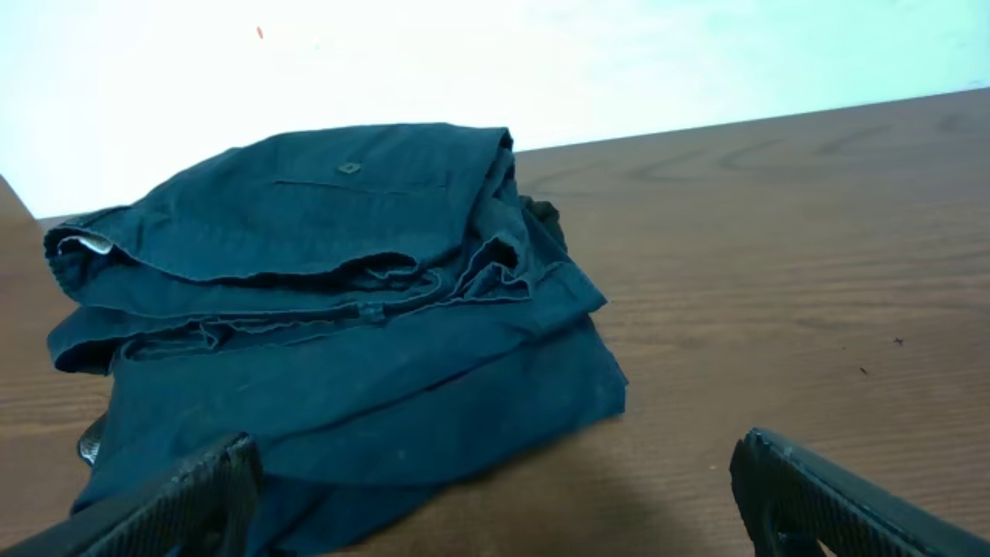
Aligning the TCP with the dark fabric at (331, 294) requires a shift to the left.
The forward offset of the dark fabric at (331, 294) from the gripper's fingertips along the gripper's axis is fifteen centimetres.
